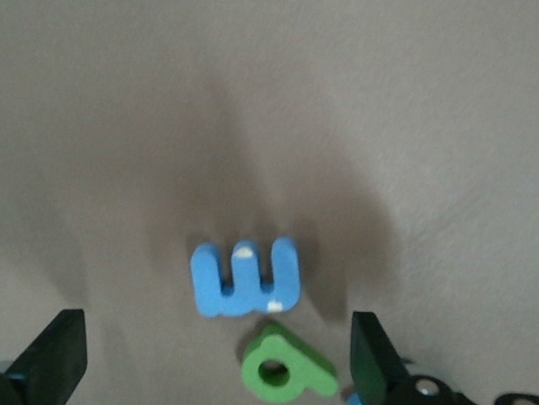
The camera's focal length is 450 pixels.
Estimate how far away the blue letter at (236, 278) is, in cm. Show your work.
Real size ≈ 3.7 cm
Endpoints: (192, 283), (299, 272)
Size in pixels = √((299 − 192)² + (283 − 272)²) = 108 px
Distance = focal length × real size ÷ size in pixels = 450 × 3.7 ÷ 108 = 15.4 cm
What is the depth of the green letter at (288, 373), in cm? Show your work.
Real size ≈ 2.5 cm
Endpoints: (267, 401), (309, 347)
Size in pixels = √((309 − 267)² + (401 − 347)²) = 68 px
Distance = focal length × real size ÷ size in pixels = 450 × 2.5 ÷ 68 = 16.5 cm
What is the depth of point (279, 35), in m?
0.14
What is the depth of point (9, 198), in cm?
16.1
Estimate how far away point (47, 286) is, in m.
0.17
